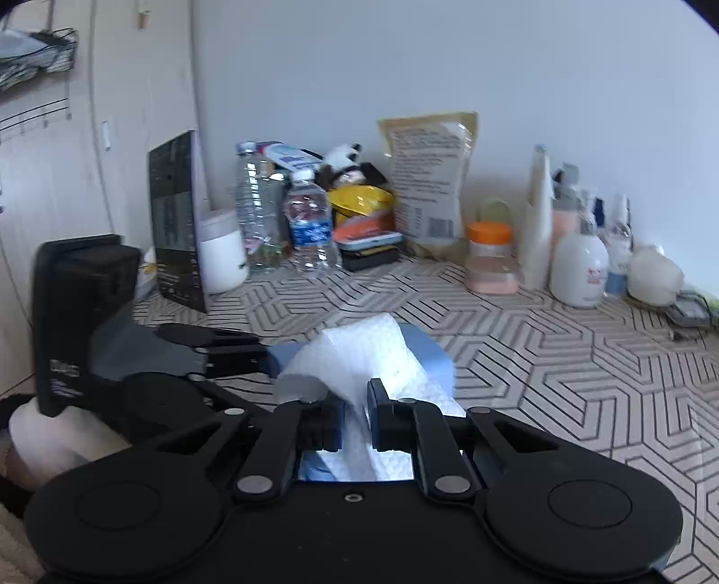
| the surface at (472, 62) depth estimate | 0.422m. |
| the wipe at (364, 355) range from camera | 0.143m. |
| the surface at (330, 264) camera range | 0.492m. |
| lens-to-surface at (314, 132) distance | 0.681m. |
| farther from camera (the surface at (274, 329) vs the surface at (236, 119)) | The surface at (236, 119). |
